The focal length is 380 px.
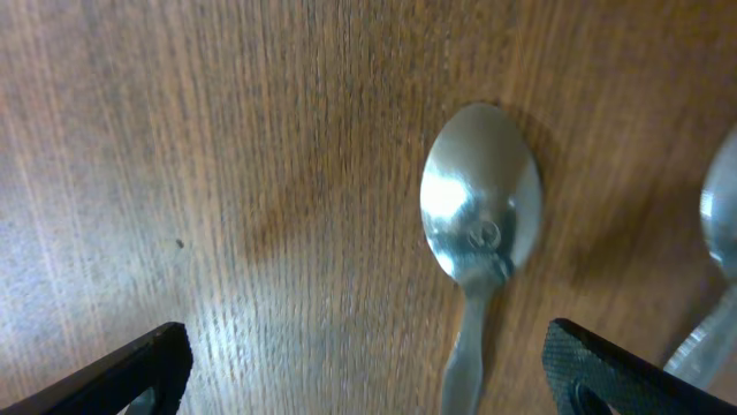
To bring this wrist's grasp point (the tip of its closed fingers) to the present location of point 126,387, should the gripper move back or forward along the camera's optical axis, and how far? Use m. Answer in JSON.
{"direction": "back", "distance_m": 0.024}

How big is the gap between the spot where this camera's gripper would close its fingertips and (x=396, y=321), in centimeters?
2.3

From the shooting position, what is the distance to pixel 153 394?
82 millimetres

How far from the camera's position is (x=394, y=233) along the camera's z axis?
10.4cm

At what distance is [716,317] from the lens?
105 mm

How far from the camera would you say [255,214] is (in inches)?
4.12

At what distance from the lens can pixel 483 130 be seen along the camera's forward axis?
0.293 ft

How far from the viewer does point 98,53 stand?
0.296 feet

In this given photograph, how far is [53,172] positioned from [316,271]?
0.08m

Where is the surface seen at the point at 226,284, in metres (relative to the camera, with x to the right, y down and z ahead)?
(-0.044, 0.023, 0.114)

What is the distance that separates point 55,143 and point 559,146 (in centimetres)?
13.2

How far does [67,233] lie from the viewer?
11.1cm

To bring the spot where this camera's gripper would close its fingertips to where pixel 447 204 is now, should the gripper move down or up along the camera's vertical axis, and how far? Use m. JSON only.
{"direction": "up", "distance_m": 0.035}

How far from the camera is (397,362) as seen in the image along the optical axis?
0.400ft

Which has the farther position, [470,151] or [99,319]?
[99,319]

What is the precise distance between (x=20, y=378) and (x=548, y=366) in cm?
18.0

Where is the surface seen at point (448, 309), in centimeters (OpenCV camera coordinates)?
(2.4, 3.0, 11.3)

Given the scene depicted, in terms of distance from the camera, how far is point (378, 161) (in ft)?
0.32

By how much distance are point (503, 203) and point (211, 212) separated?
79 mm

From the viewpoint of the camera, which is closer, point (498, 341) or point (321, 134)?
point (321, 134)

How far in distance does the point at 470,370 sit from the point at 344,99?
3.68 inches

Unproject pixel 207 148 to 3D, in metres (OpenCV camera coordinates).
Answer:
(-0.043, -0.016, 0.098)

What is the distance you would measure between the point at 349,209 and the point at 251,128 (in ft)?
0.11

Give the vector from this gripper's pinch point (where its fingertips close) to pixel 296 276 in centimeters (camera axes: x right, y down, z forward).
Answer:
(-2.1, -1.4, 1.6)
